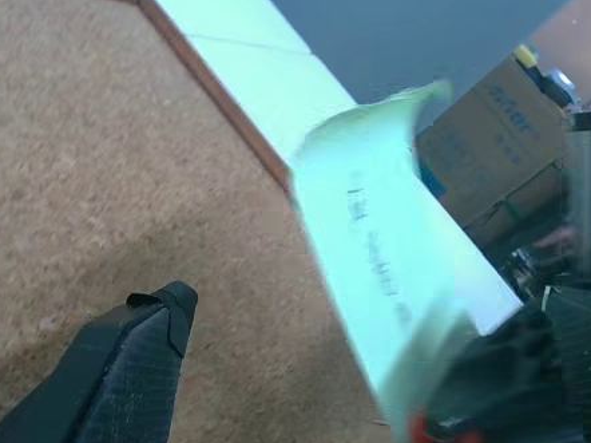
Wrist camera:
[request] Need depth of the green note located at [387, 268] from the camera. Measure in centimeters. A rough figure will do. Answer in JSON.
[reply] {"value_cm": 12}
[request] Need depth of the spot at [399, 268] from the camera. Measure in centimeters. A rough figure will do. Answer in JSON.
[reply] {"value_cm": 12}
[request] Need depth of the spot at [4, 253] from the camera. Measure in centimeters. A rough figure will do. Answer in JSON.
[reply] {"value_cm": 13}
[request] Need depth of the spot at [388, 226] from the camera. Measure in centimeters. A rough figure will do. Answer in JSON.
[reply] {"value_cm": 12}
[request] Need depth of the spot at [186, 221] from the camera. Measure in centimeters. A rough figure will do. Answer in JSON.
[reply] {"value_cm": 19}
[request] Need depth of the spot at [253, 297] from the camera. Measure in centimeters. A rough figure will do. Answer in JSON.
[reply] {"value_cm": 19}
